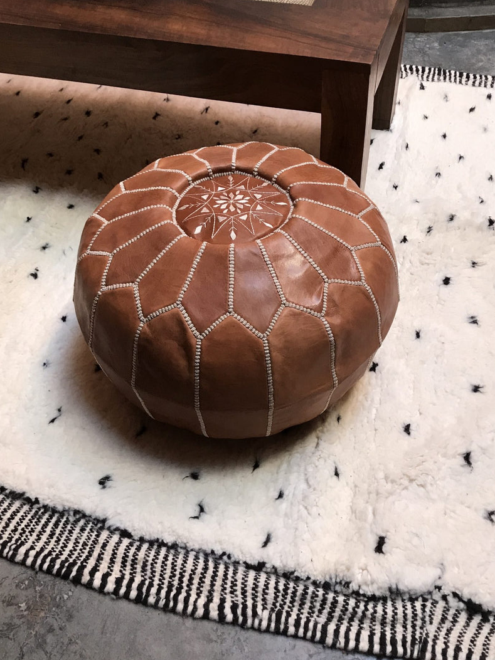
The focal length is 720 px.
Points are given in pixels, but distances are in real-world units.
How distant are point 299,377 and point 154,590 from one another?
1.47 feet

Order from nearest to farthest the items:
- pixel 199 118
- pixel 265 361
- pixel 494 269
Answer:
pixel 265 361
pixel 494 269
pixel 199 118

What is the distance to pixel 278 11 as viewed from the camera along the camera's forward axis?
5.58ft

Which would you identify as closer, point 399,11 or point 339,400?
point 339,400

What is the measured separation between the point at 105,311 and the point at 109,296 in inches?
1.2

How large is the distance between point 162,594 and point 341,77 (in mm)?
1107

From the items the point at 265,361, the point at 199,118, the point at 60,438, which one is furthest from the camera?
the point at 199,118

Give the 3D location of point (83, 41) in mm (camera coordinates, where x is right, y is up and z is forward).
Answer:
(-395, 694, 1699)

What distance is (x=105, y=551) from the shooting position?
1330 mm

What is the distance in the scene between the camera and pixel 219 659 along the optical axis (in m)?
1.23

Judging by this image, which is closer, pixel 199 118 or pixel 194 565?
pixel 194 565

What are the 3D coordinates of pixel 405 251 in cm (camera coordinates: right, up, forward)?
(40, 20, 184)

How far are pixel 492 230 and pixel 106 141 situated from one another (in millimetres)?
1172

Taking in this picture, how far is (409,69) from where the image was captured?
7.97ft

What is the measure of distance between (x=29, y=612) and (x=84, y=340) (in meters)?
0.59

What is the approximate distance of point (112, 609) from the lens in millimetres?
1286

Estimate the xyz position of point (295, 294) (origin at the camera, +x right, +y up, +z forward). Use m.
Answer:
(0.08, 0.06, 1.24)

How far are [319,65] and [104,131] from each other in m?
0.92

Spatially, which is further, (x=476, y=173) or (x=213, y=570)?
(x=476, y=173)

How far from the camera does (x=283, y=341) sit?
1.22 meters

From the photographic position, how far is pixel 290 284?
1240 mm

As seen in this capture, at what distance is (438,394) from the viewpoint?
5.03 ft

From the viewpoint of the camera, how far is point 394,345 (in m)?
1.63
